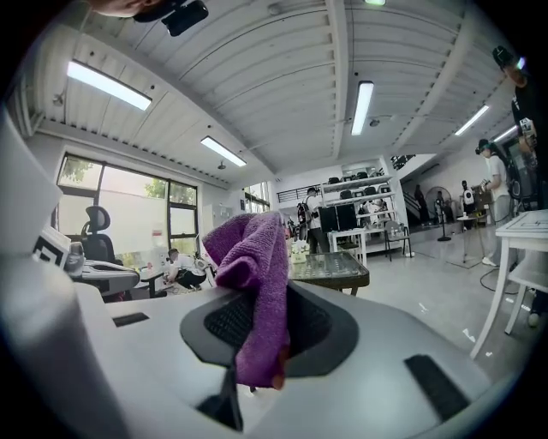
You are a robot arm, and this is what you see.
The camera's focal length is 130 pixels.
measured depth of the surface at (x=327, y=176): 5.24 m
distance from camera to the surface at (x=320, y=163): 3.62 m
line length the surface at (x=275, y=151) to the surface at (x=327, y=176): 3.10 m
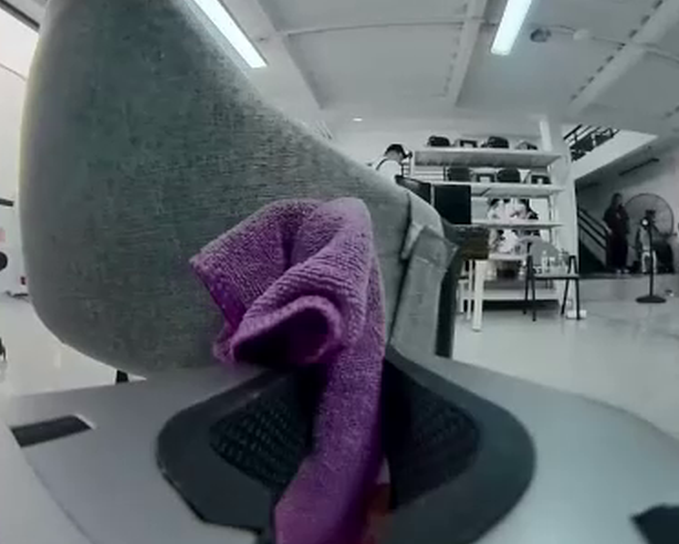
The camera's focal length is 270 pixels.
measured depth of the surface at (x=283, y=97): 3.64 m
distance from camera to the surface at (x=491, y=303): 3.18 m
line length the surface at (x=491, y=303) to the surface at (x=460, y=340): 1.53 m
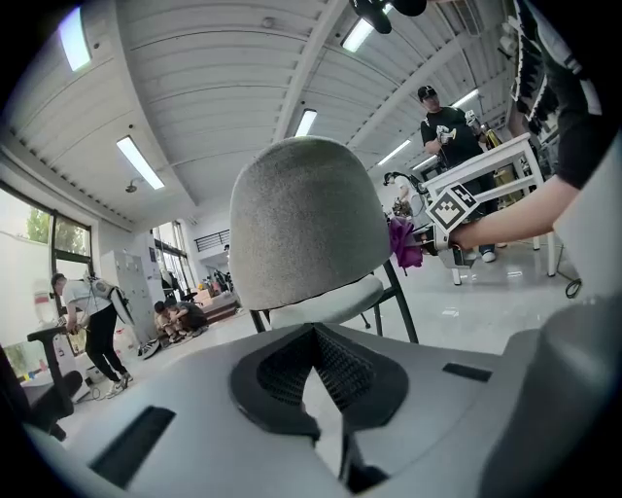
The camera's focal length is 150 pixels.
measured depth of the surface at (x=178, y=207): 2.76 m
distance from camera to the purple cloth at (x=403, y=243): 0.33 m
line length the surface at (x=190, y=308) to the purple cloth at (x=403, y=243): 2.84 m
